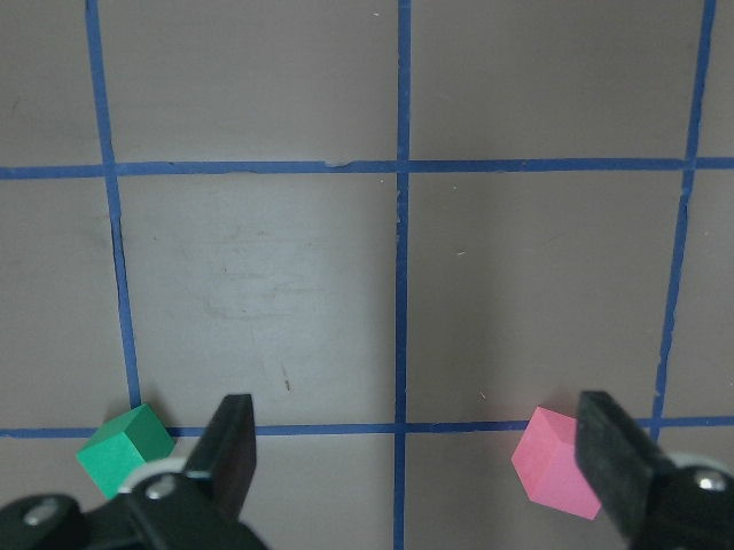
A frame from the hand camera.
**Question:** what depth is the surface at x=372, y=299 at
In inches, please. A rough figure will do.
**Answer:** 18

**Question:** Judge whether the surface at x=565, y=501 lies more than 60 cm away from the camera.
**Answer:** no

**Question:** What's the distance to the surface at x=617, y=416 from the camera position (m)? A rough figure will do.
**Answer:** 0.13

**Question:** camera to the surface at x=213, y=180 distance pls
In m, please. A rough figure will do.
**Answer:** 0.44

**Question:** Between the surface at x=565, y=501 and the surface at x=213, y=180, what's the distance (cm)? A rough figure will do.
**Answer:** 39

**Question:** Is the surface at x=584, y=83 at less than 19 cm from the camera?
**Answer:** no

